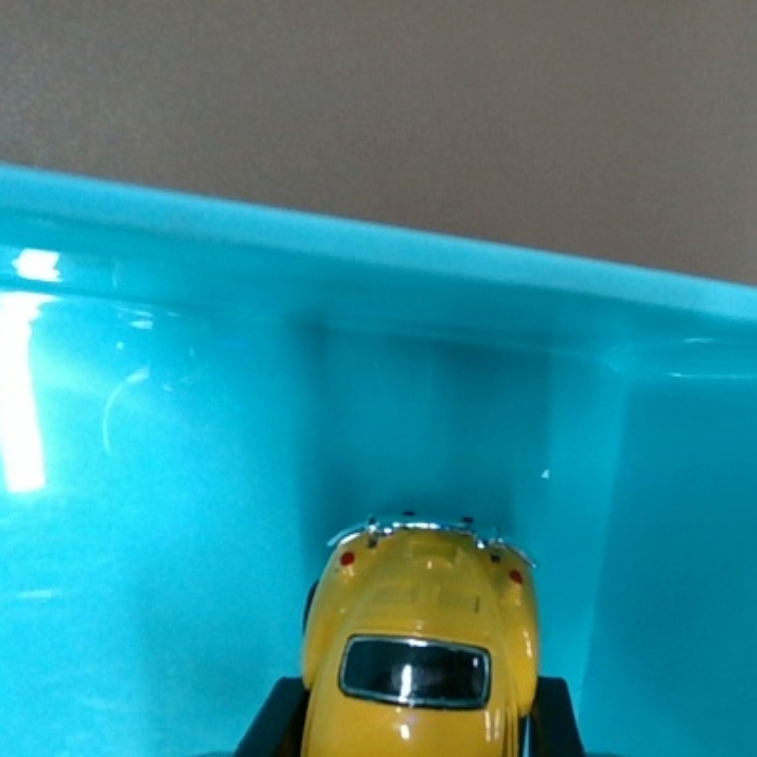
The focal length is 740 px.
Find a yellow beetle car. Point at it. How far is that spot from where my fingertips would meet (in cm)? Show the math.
Where the fingertips would meet: at (419, 718), depth: about 16.4 cm
Yellow beetle car: at (419, 630), depth: about 13.4 cm
Ahead = object depth - fingertip depth = 13.4 - 16.4 = -3.0 cm
Right of the fingertips: about 0.2 cm
Down from the fingertips: about -2.7 cm
Distance = sqrt(ahead^2 + right^2 + down^2) = sqrt((-3.0)^2 + 0.2^2 + (-2.7)^2) = 4.0 cm
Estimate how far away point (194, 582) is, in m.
0.18
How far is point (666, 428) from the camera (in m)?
0.19
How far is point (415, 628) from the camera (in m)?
0.14
